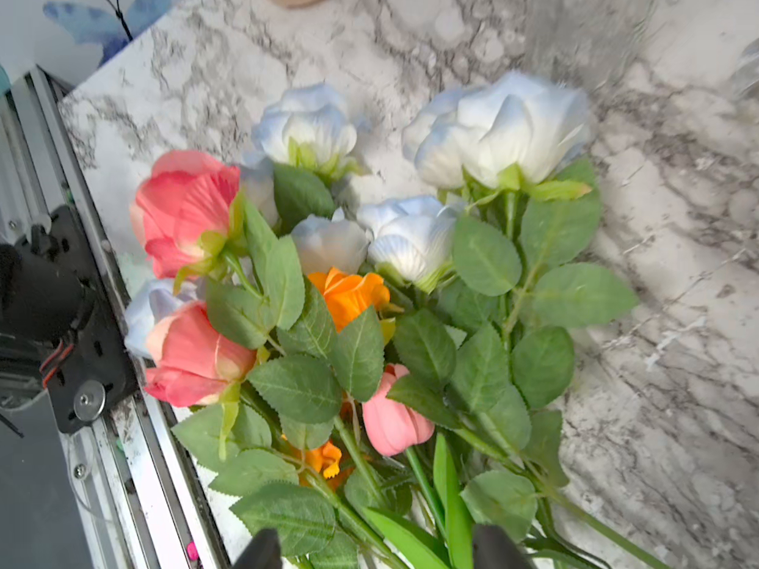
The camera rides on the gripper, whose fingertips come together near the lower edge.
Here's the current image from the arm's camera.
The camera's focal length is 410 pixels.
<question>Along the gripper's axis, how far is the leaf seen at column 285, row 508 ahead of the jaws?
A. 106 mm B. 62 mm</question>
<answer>A</answer>
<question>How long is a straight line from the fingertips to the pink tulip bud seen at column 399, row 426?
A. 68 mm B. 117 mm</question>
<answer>B</answer>
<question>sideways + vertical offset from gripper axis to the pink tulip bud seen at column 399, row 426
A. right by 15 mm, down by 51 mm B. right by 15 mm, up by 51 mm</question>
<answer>A</answer>
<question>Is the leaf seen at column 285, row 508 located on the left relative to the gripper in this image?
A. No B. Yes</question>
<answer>B</answer>
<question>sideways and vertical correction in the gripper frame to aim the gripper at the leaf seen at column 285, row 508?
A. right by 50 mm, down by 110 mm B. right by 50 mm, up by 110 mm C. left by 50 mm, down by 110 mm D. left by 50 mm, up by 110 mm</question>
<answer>C</answer>
